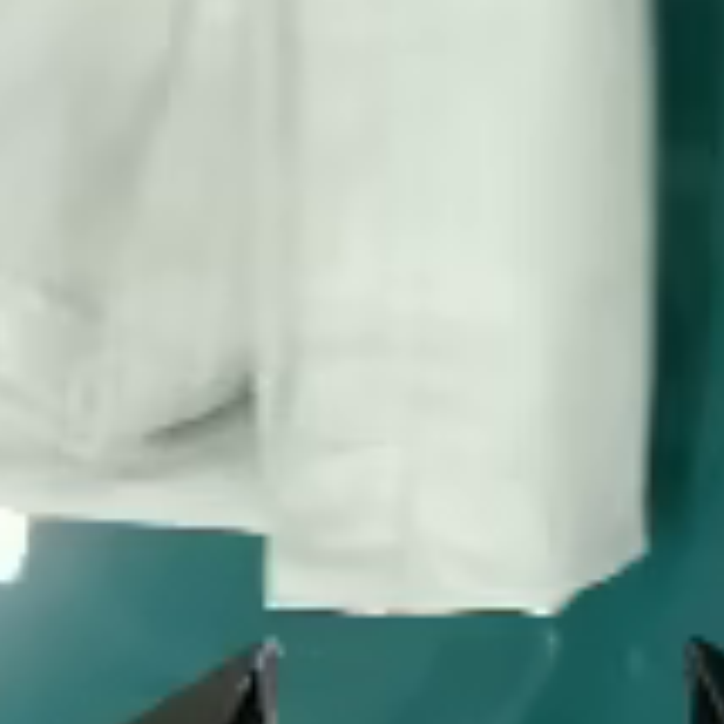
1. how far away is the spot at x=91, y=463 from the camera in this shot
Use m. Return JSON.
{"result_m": 0.300}
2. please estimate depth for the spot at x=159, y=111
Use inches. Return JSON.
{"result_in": 11.1}
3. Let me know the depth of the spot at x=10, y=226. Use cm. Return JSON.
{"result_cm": 29.1}
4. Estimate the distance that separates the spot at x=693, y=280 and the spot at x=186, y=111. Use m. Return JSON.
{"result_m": 0.100}
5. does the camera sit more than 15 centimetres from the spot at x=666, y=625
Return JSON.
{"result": true}
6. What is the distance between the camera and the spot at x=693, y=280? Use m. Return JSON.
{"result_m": 0.295}
